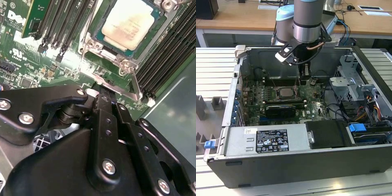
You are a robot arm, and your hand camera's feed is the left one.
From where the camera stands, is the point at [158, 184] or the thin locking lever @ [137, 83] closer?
It looks like the point at [158, 184] is nearer.
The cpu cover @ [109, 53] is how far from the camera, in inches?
7.2 inches or so.
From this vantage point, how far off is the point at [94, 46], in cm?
Somewhere near 17.6 centimeters.
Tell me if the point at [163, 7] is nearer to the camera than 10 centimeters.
No
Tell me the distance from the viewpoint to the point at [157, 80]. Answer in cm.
The point at [157, 80] sits about 20.6 centimeters away.
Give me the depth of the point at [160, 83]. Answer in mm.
Depth: 207 millimeters.
